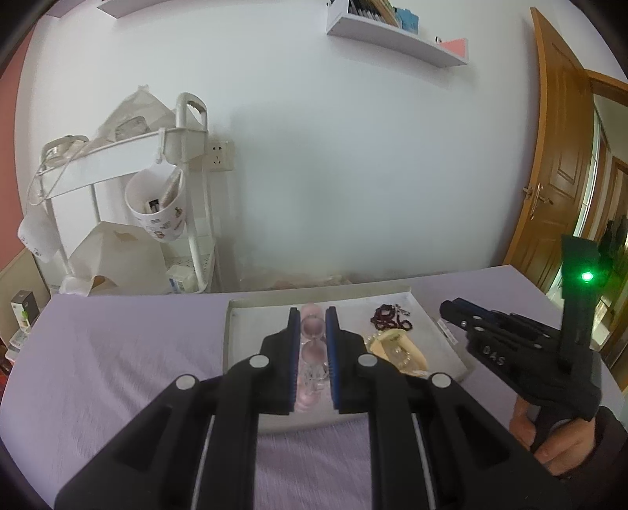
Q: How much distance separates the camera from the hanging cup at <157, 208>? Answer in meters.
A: 0.288 m
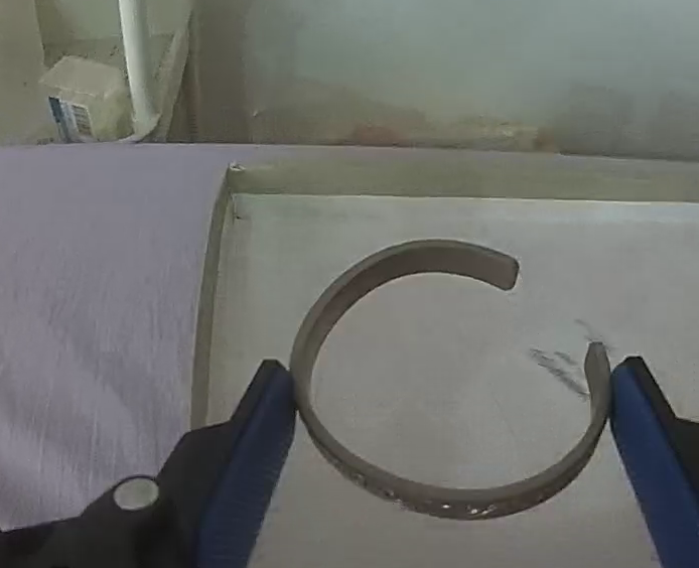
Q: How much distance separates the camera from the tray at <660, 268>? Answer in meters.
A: 0.281 m
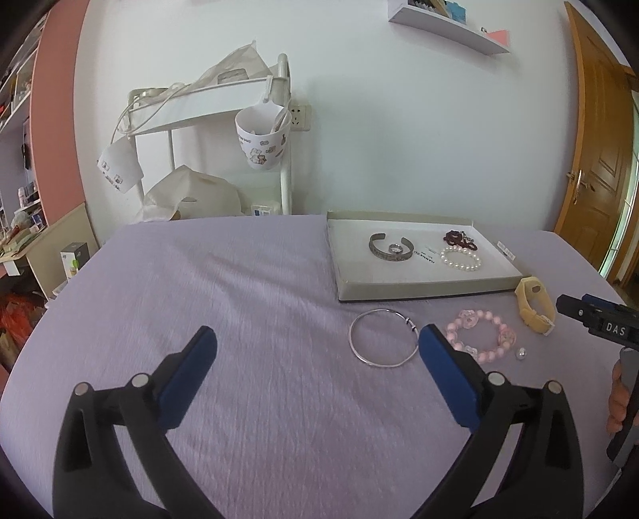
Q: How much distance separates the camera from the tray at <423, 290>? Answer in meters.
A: 0.253 m
